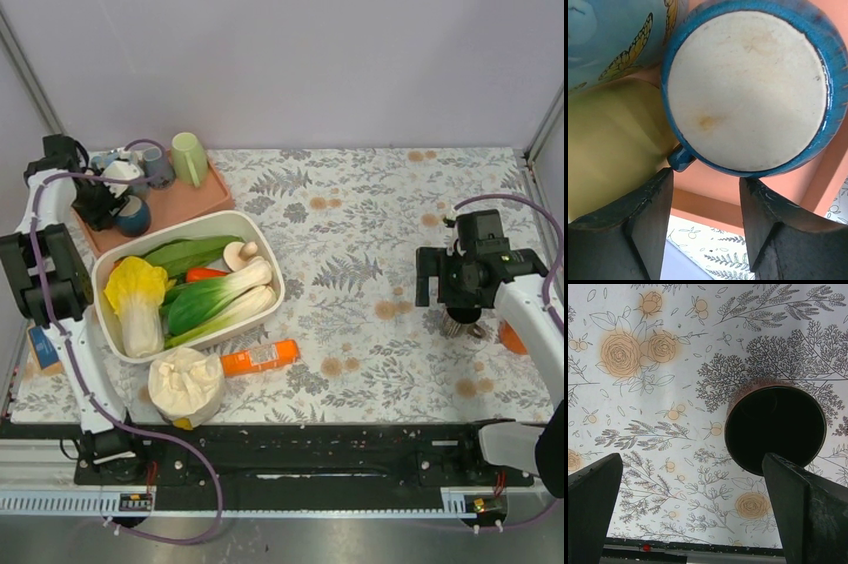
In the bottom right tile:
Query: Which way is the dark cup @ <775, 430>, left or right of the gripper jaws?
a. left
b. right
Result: b
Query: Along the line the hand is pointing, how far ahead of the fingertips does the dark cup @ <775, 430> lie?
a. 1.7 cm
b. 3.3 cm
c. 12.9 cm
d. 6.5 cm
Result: d
